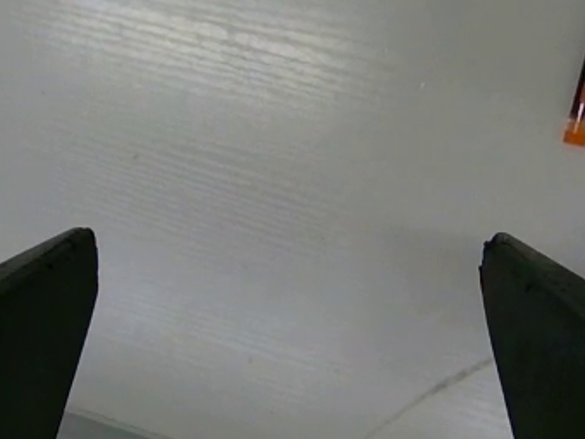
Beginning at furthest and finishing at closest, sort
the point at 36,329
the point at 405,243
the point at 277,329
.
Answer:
the point at 277,329
the point at 405,243
the point at 36,329

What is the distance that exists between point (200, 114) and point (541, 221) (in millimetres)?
163

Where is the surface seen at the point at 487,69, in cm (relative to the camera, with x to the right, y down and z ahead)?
(8.5, -6.5, 28.6)

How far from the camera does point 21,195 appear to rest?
0.353 m

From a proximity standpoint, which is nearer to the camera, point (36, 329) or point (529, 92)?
point (36, 329)

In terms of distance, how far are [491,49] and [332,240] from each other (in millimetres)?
111

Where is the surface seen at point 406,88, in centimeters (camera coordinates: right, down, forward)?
(5.1, -5.8, 29.5)

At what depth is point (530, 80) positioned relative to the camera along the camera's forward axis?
0.282 metres

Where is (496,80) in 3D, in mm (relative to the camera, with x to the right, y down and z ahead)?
(88, -60, 285)

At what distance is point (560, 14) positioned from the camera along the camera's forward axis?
27.5 centimetres

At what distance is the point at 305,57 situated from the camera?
30.5cm

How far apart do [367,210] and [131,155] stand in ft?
0.391

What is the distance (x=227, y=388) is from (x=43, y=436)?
21.7cm

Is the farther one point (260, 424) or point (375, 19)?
point (260, 424)

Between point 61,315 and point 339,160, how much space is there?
193 millimetres

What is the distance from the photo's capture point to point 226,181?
323 mm

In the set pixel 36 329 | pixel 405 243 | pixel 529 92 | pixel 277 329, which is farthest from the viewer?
pixel 277 329

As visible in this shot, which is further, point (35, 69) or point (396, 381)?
point (35, 69)

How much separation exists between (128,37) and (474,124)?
0.557 ft

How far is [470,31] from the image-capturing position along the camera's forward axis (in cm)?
28.5

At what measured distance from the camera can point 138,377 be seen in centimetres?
35.1

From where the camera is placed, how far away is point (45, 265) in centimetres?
12.4

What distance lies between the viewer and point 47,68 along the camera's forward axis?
338 millimetres
